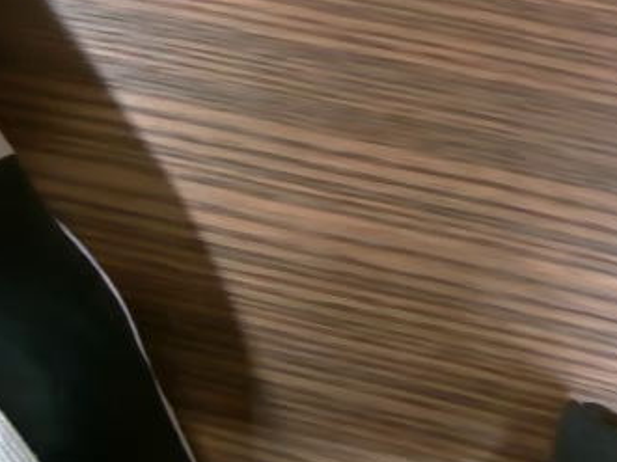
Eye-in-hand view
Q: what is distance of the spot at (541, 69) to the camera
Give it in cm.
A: The depth is 9.4 cm.
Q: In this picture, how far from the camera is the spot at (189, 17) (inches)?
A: I'd say 3.8 in.
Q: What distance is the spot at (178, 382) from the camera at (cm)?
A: Approximately 10.4 cm.
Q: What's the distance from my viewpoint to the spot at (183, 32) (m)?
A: Depth: 0.097 m.
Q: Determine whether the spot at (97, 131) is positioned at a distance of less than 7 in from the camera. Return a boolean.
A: true
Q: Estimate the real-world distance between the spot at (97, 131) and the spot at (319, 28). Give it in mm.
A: About 41 mm, straight-line.
